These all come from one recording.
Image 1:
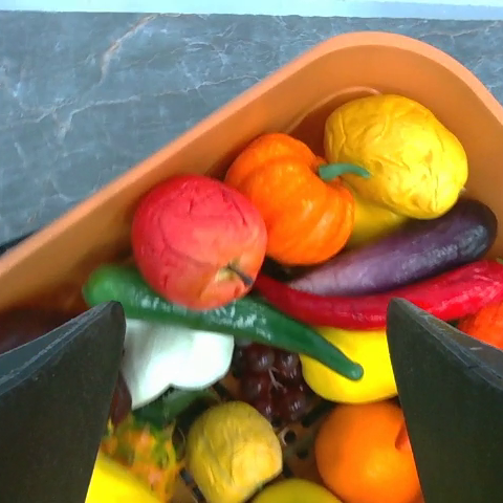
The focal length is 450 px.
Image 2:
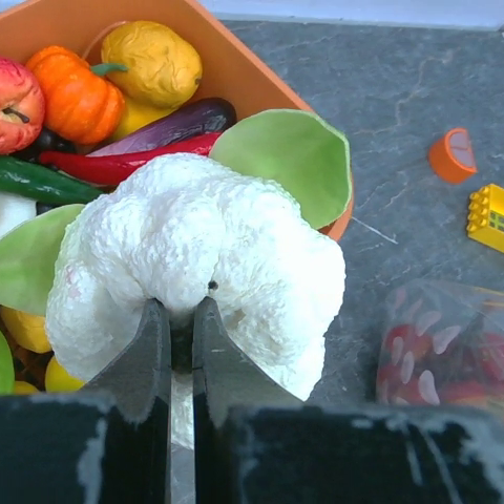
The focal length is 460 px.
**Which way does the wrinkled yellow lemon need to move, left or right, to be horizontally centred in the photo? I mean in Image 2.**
right

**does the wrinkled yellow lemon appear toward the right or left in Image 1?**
right

